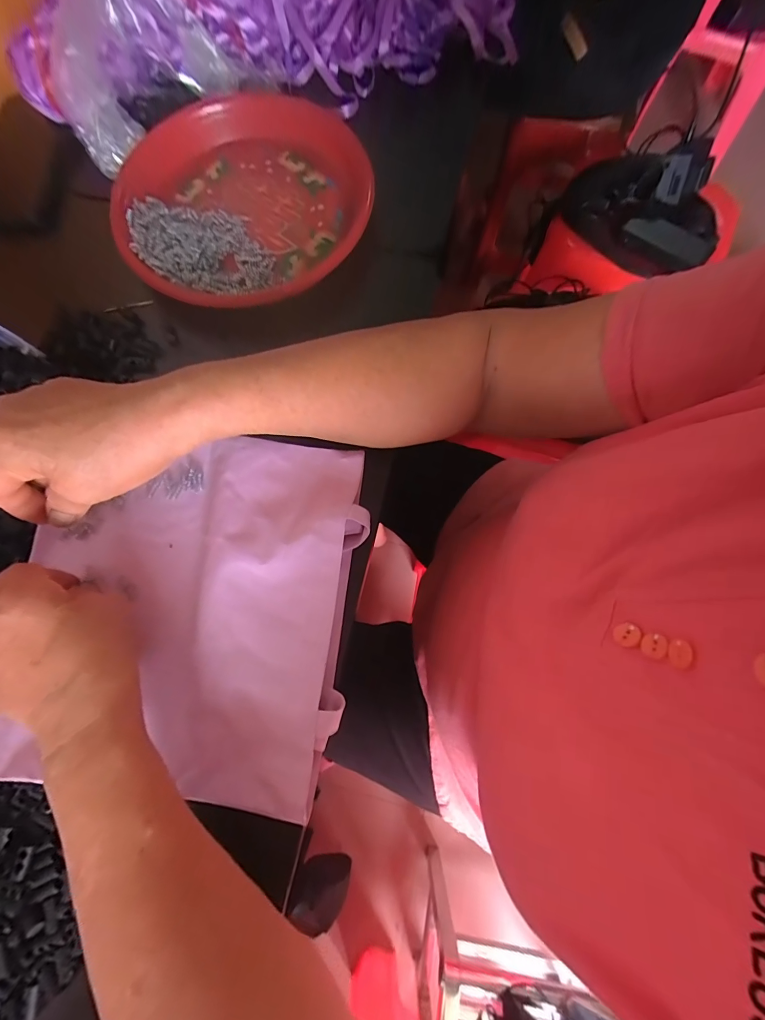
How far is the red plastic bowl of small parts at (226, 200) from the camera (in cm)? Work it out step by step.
Opposite edges: (110, 200), (373, 200)
True span ≈ 24.9 cm
Span in pixels = 373 - 110 = 263 px
Focal length ≈ 380 px
Distance from the camera = focal length × true span / span in pixels = 380 × 24.9 / 263 = 36.0 cm
